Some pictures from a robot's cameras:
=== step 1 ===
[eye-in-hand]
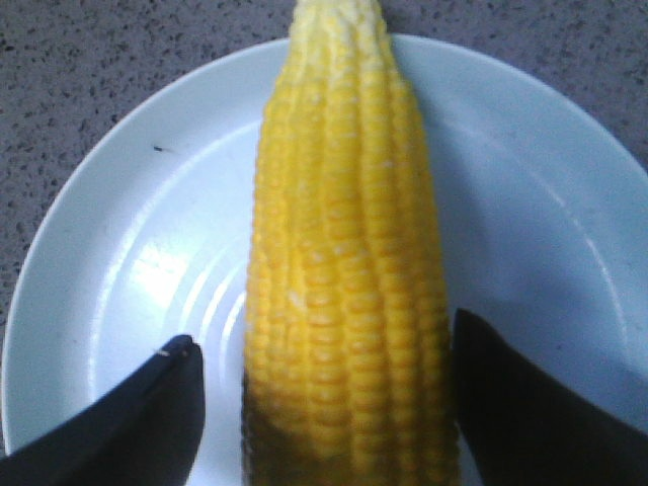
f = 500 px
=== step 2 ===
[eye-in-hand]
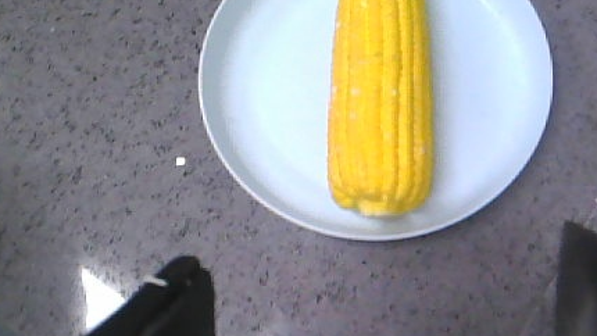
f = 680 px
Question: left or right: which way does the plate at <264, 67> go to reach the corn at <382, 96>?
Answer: right

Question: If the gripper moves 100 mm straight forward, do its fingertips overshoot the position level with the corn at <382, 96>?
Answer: no

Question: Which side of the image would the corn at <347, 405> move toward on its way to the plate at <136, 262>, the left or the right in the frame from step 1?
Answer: left

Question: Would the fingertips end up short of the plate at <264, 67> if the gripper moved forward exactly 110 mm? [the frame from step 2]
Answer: yes

